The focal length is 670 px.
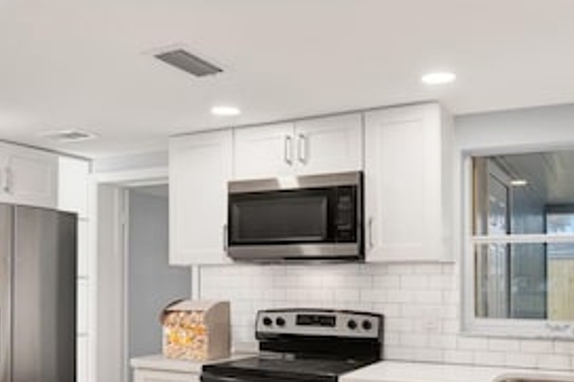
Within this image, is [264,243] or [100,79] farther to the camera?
[264,243]

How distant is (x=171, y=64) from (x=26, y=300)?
2.04 m

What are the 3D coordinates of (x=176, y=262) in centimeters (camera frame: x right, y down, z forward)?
(-68, 45, 410)

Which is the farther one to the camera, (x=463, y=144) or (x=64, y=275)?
(x=64, y=275)

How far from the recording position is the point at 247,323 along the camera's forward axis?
4.10m

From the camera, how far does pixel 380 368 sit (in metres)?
3.34

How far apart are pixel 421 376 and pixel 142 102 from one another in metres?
1.91

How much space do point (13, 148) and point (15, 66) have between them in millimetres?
1603

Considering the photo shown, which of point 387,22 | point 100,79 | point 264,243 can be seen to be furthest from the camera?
point 264,243

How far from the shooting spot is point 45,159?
458 cm

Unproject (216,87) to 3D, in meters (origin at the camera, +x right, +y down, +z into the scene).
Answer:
(-0.33, -0.46, 3.20)

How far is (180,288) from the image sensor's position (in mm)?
5919

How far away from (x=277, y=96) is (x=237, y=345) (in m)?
1.63

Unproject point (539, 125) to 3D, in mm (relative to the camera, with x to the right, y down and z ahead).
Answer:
(1302, -322, 3543)

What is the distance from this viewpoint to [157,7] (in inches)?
90.7

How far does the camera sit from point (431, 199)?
3372 millimetres

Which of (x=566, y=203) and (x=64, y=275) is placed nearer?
(x=566, y=203)

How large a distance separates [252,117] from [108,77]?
947 mm

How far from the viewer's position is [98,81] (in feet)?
10.2

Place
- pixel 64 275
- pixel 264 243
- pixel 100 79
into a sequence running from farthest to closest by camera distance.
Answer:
pixel 64 275 > pixel 264 243 > pixel 100 79

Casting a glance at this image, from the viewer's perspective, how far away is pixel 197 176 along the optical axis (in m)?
4.06

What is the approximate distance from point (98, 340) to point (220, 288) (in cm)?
124

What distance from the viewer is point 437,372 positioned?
10.5ft
